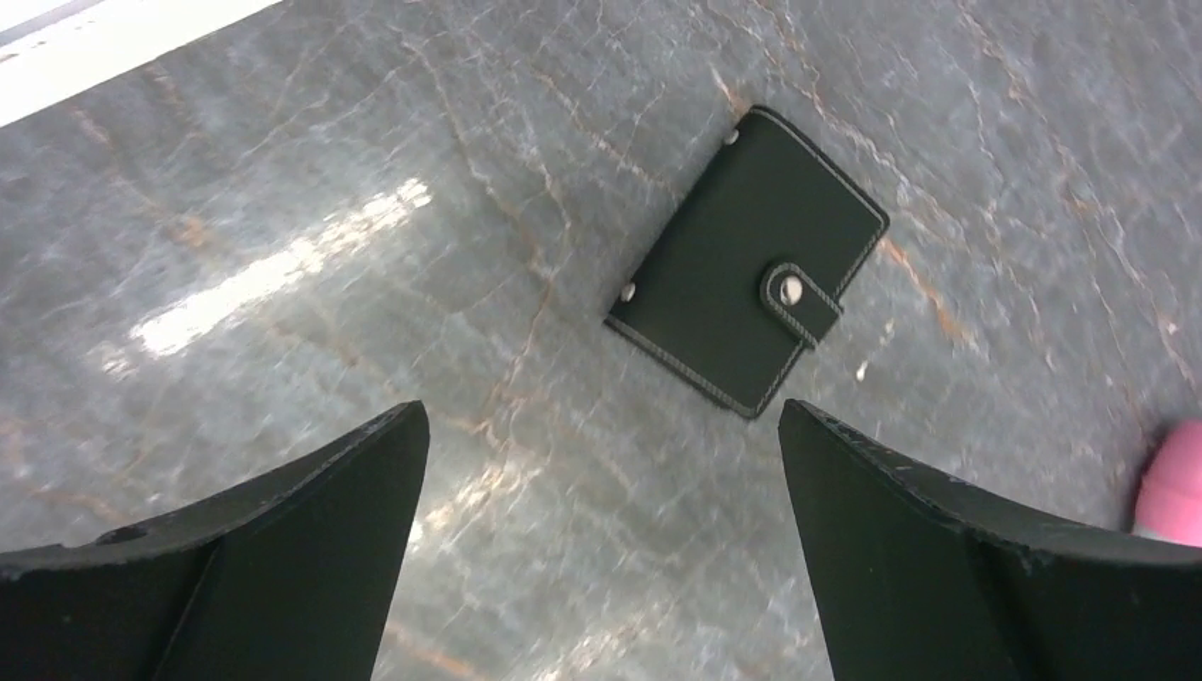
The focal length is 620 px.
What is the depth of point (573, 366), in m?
0.250
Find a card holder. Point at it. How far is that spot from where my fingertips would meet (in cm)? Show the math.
Where the fingertips would meet: pixel (602, 419), depth ≈ 14.9 cm
Card holder: pixel (723, 308), depth ≈ 24.3 cm
Ahead = object depth − fingertip depth = 24.3 − 14.9 = 9.4 cm
Right of the fingertips ≈ 4.6 cm
Down from the fingertips ≈ -3.2 cm
Total distance = √(ahead² + right² + down²) = √(9.4² + 4.6² + (-3.2)²) = 10.9 cm
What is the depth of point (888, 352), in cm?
28.3
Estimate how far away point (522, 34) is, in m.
0.223
